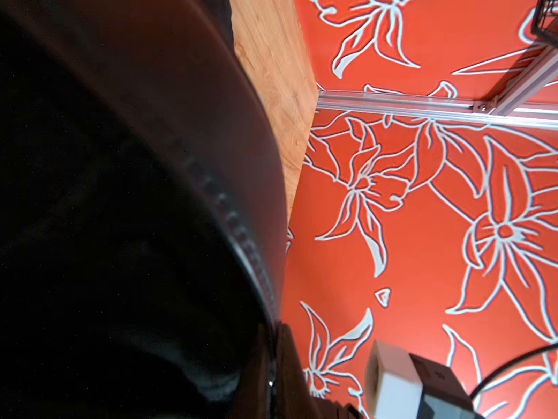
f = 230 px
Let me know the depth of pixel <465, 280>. 54.8 centimeters
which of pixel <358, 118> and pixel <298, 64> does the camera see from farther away pixel <358, 118>
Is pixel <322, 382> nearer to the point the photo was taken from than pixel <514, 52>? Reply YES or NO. NO
